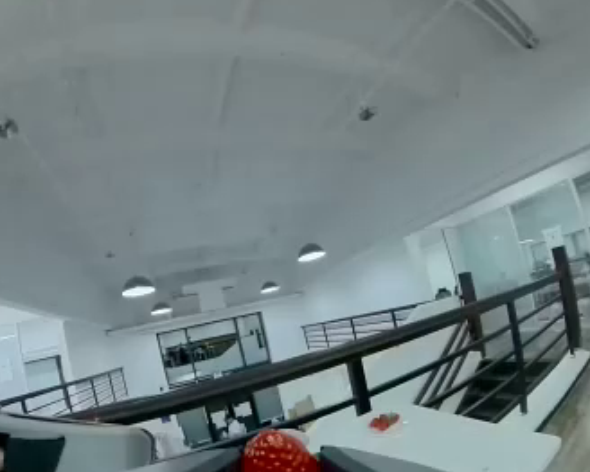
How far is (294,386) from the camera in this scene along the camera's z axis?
640.7 centimetres

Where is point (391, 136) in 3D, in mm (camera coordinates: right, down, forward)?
(1488, -1618, 4277)

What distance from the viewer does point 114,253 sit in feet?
14.679

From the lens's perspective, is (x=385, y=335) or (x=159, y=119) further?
(x=159, y=119)

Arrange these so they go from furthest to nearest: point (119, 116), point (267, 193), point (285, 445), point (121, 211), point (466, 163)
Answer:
1. point (267, 193)
2. point (121, 211)
3. point (466, 163)
4. point (119, 116)
5. point (285, 445)

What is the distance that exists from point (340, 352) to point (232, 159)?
348.2 centimetres

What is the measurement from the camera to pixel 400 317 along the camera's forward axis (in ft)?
15.990

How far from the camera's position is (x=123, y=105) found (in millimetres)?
2620

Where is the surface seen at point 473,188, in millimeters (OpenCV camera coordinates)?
(2292, -726, 3284)

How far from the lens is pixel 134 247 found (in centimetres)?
463.1

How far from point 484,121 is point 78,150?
480.8 cm

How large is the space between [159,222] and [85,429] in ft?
15.820

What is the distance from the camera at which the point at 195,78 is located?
8.917ft

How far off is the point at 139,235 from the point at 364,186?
4052 mm

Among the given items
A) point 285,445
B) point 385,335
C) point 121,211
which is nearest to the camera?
point 285,445

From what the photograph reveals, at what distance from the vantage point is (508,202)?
4.228 metres

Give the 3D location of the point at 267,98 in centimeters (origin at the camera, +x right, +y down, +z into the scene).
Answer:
(-31.4, -163.1, 321.1)

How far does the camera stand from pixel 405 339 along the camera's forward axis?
109.3 centimetres

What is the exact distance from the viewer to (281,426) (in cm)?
78.3

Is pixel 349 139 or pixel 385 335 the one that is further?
pixel 349 139

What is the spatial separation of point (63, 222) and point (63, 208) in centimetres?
32.5

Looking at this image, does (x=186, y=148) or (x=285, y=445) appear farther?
(x=186, y=148)

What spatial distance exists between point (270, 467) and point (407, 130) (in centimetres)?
472.8
